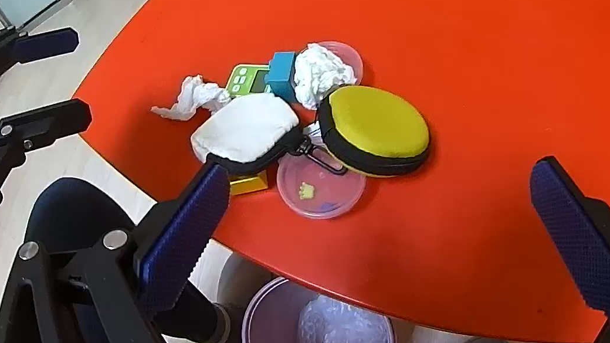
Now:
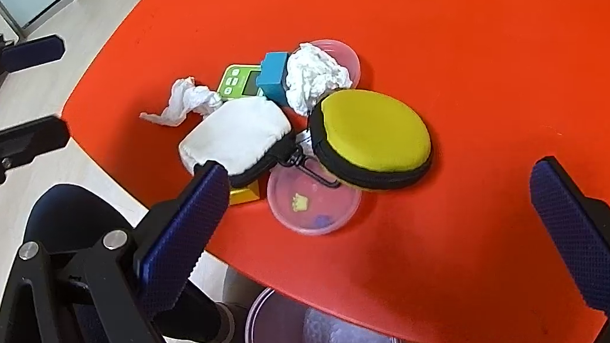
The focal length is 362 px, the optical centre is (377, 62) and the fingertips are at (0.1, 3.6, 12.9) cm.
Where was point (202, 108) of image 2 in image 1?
[211, 104]
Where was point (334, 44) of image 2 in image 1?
[339, 45]
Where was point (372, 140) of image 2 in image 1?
[378, 128]
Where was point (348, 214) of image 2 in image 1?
[353, 200]
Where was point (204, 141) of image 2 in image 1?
[215, 133]
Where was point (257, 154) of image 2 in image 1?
[267, 144]
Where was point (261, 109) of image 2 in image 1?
[269, 105]
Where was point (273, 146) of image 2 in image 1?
[282, 137]
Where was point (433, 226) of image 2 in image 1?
[433, 211]
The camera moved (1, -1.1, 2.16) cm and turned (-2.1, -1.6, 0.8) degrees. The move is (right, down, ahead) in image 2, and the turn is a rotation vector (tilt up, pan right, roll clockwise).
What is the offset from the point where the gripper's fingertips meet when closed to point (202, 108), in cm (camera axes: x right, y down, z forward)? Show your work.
In image 1: (211, 104)
Lens distortion: too large to triangulate
Depth ≈ 27.7 cm
Right of the camera ≈ -14.8 cm
Down from the camera ≈ 3.8 cm
From the fingertips = (right, down, depth) − fingertips = (-14.8, 3.8, 27.7) − (0.1, 3.6, 12.9) = (-14.9, 0.2, 14.8) cm
Would closing now pinch that exact spot? no
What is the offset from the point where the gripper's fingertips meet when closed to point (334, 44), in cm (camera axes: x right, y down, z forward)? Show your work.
In image 1: (339, 45)
Lens distortion: small
Without the rotation = (339, 45) rotated by (2.1, 1.6, -0.8) degrees = (349, 32)
Shift in x = 349 − 334 = 15 px
Pixels from centre = 349 − 377 = -28 px
Depth = (focal length × move right − pixels from centre × move ahead) / shift = (362 × 1 − (-28) × 2.16) / 15 = (362 − (-60.48)) / 15 = 422.48 / 15 = 28.2 cm
Right of the camera = (x − centre x) × depth / focal length = (334 − 377) × 28.2 / 362 = -3.3 cm
Down from the camera = (y − centre y) × depth / focal length = (44 − 62) × 28.2 / 362 = -1.4 cm
From the fingertips = (right, down, depth) − fingertips = (-3.3, -1.4, 28.2) − (0.1, 3.6, 12.9) = (-3.4, -5.0, 15.3) cm
Would closing now pinch that exact spot? no
